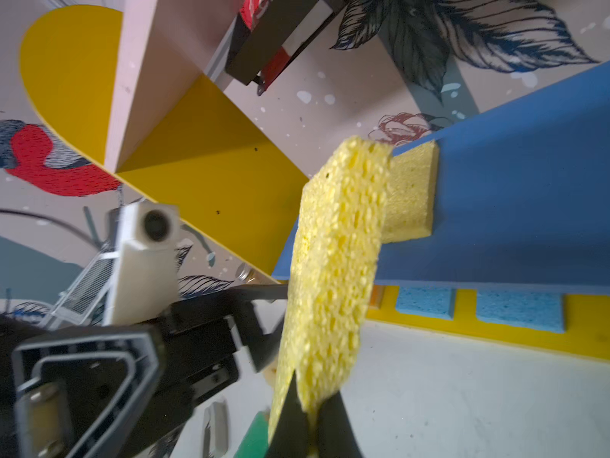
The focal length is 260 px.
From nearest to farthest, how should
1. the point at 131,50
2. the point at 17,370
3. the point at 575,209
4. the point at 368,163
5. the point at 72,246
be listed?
the point at 368,163
the point at 17,370
the point at 131,50
the point at 575,209
the point at 72,246

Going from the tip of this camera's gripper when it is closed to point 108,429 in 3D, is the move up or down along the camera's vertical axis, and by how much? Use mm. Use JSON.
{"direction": "down", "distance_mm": 23}

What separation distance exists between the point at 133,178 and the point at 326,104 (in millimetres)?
407

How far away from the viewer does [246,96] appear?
64.8cm

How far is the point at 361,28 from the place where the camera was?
0.421 meters

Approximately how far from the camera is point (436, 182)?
0.915ft

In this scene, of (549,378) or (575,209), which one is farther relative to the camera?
(549,378)

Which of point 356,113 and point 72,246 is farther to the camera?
point 72,246

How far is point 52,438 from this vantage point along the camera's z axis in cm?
11.3

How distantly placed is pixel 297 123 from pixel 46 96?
45.9cm

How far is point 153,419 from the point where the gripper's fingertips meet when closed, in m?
0.112

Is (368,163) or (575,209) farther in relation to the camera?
(575,209)

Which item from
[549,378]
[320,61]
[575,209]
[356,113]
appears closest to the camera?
[575,209]

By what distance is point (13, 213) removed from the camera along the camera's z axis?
56.2 centimetres

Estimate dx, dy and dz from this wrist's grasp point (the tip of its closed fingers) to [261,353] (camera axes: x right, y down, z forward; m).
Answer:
(-0.035, 0.041, 0.106)

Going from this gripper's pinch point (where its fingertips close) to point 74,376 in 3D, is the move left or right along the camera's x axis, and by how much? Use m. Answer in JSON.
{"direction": "left", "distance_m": 0.108}

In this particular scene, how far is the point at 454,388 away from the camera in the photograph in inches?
11.54

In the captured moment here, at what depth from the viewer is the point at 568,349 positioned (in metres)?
0.234

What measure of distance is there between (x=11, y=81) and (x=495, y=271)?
0.929 m

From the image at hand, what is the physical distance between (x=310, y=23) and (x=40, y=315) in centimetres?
74.7

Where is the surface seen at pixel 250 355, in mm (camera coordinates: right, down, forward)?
(-42, 92, 203)

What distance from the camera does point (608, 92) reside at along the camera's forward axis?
19.7cm

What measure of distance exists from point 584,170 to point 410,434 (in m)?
0.305

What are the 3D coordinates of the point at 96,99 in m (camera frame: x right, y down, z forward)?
(-0.253, -0.148, 0.318)

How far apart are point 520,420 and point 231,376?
27.5 cm

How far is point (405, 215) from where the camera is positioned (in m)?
0.266

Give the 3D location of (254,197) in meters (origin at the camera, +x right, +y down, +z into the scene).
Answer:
(-0.084, -0.051, 0.439)
